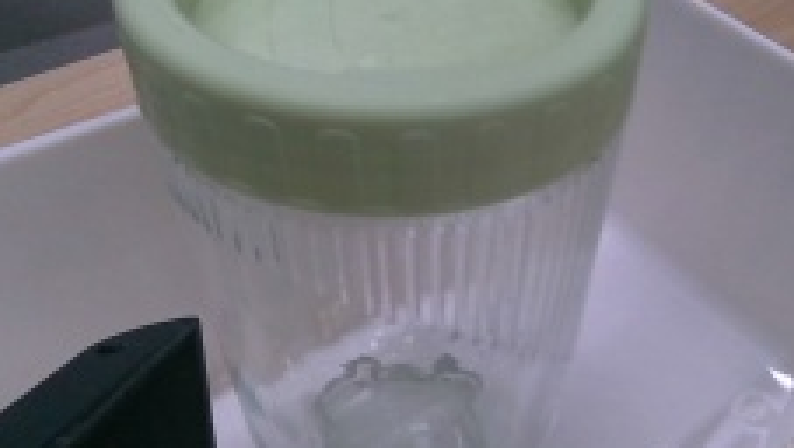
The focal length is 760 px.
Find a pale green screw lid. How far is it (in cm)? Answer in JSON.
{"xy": [421, 117], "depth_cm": 9.1}
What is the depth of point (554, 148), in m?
0.102
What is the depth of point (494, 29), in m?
0.120
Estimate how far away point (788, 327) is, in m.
0.235
